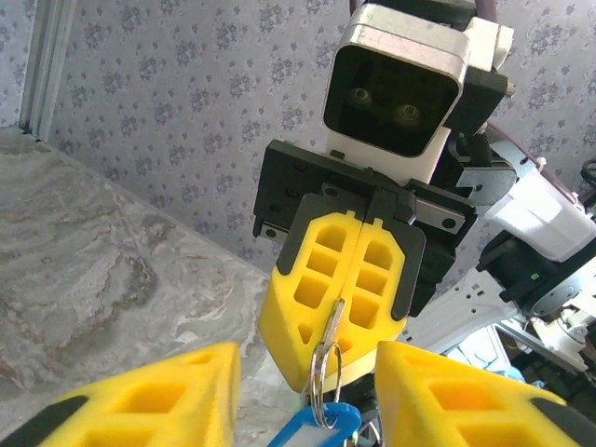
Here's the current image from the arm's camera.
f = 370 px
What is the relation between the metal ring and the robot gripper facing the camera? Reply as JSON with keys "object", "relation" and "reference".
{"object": "metal ring", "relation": "held between the fingers of", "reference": "robot gripper facing the camera"}
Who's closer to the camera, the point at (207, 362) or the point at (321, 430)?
The point at (207, 362) is the nearer one.
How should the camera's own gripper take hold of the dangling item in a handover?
Grip the blue part firmly before the other gripper releases
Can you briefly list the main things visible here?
Robot arm, yellow gripper fingers, metal ring with blue tag, marbled surface, patterned wallpaper
